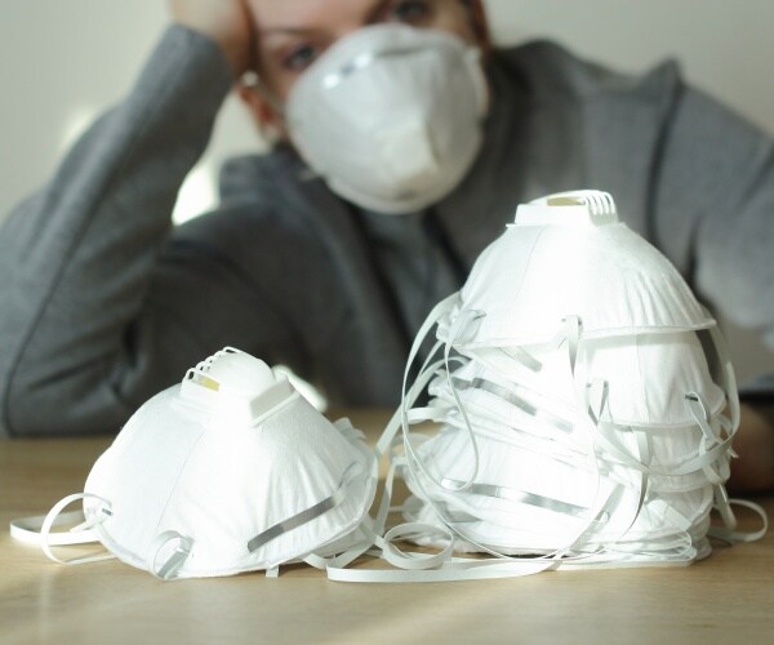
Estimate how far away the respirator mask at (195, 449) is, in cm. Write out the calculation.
Edges: (11, 526), (369, 526)
Real span ≈ 15.1 cm
Span in pixels = 369 − 11 = 358 px
Focal length ≈ 1910 px
Distance from the camera = focal length × real span / span in pixels = 1910 × 15.1 / 358 = 80.6 cm
